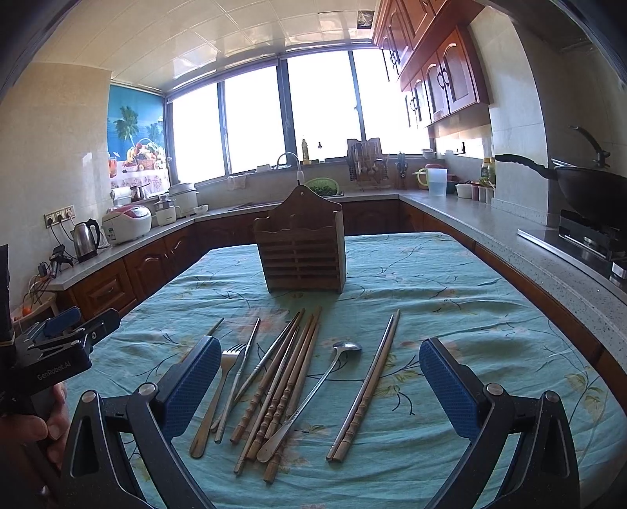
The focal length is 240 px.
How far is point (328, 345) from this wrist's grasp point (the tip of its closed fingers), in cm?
15.1

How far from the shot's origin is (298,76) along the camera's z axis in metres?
1.54

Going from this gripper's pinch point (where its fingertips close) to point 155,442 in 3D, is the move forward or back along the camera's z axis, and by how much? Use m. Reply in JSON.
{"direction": "back", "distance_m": 0.090}

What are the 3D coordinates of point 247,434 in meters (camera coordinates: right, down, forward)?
(-0.060, 0.140, 0.161)

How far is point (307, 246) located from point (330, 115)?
1749 millimetres

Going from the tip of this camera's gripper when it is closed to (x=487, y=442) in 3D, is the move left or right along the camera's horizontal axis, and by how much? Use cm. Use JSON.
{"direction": "right", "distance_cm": 4.4}

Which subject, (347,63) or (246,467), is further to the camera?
(347,63)

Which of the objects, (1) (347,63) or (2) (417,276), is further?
(1) (347,63)

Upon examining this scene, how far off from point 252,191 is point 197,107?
1.08 meters

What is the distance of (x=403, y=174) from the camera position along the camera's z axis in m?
1.56

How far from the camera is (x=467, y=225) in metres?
0.51

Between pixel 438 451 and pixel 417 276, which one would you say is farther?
pixel 417 276

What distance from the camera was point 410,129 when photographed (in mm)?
1603

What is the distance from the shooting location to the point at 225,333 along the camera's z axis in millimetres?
311

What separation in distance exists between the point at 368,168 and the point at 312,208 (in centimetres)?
134.4

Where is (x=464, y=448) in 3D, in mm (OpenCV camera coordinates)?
(110, 136, 118)

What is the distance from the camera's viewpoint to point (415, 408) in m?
0.17

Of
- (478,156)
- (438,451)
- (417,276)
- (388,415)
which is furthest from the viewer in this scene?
(478,156)

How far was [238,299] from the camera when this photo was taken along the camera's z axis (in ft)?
1.32

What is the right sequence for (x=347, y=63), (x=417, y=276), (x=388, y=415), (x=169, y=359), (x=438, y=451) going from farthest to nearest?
1. (x=347, y=63)
2. (x=417, y=276)
3. (x=169, y=359)
4. (x=388, y=415)
5. (x=438, y=451)

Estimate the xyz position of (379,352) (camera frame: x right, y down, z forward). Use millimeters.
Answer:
(66, 91, 243)

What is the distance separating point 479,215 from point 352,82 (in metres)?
1.65

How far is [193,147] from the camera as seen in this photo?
1809 mm

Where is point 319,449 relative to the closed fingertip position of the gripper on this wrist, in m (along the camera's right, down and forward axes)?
(0.000, 0.102, 0.018)

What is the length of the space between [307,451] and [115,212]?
140.9 centimetres

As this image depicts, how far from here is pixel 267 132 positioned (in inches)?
68.57

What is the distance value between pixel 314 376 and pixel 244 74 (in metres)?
2.34
